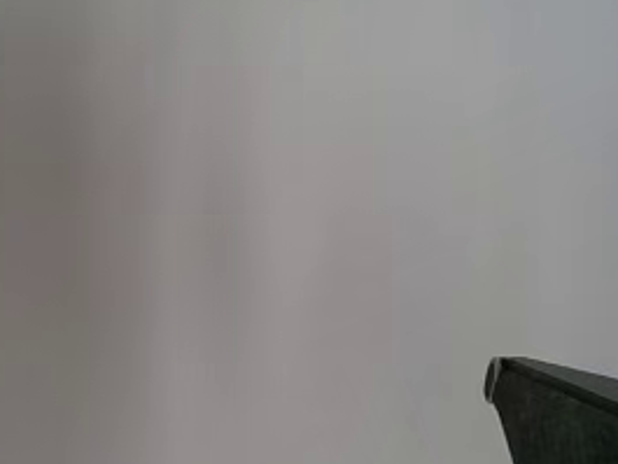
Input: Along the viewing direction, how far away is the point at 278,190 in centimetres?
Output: about 23.6 cm
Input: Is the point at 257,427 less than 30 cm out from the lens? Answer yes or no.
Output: yes
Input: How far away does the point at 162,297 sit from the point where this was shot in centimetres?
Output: about 21.4 cm
